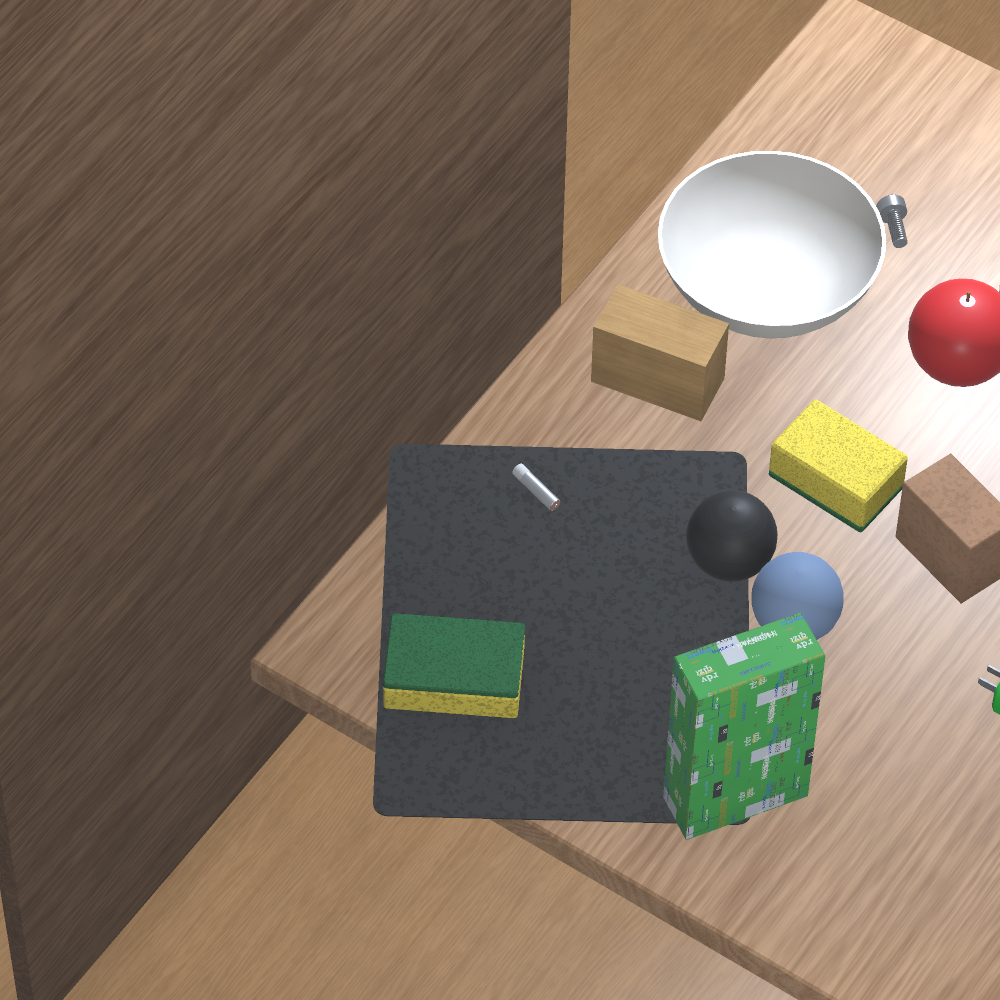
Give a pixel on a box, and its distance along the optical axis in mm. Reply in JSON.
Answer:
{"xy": [951, 527], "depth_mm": 3113}

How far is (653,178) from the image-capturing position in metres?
4.43

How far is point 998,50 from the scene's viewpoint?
4544mm

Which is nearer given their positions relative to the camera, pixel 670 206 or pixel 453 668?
pixel 453 668

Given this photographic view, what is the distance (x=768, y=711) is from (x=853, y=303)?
43.5cm

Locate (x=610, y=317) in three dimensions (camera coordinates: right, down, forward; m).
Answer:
(0.083, -0.136, 3.228)

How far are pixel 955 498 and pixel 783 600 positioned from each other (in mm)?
153

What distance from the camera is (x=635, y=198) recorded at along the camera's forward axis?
4417 millimetres

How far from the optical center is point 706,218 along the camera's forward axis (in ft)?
10.96

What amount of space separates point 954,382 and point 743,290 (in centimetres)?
18.8

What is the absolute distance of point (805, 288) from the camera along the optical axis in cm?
332.8

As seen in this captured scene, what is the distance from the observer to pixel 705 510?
123.23 inches

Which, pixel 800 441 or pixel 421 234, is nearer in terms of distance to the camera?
pixel 800 441

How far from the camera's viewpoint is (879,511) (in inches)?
126.03

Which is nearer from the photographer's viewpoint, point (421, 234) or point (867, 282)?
point (867, 282)

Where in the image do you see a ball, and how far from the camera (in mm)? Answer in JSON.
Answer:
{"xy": [731, 535], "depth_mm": 3116}

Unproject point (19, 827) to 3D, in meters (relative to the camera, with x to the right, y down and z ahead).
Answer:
(-0.399, 0.272, 3.586)

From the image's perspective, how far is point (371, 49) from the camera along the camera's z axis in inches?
135.82

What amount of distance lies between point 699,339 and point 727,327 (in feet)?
0.08
